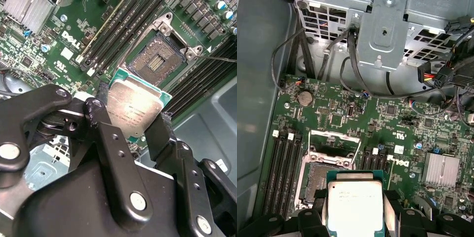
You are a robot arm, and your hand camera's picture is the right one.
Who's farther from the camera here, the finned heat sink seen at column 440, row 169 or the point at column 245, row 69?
The finned heat sink seen at column 440, row 169 lies farther out.

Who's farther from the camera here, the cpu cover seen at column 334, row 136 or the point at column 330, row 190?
The cpu cover seen at column 334, row 136 lies farther out.

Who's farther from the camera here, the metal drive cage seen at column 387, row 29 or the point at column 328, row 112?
The point at column 328, row 112 lies farther out.

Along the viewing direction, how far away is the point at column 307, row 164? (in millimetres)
Depth: 270 mm.

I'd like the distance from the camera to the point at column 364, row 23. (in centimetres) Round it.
It's roughly 20 cm from the lens.

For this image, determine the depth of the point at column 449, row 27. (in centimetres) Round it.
About 21 cm from the camera.

